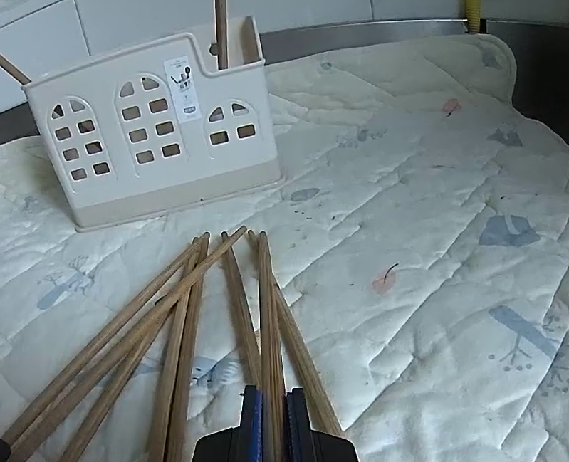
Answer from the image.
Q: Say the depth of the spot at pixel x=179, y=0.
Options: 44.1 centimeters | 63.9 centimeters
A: 44.1 centimeters
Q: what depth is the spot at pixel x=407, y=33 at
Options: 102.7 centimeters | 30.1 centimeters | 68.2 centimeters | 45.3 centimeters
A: 45.3 centimeters
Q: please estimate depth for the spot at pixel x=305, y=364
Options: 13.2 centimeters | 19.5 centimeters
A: 19.5 centimeters
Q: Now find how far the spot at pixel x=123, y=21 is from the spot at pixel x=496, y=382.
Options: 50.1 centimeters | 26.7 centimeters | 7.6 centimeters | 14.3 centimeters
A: 50.1 centimeters
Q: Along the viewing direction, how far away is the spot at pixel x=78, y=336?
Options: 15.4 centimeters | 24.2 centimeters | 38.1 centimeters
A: 24.2 centimeters
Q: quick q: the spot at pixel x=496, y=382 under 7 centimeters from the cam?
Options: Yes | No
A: No
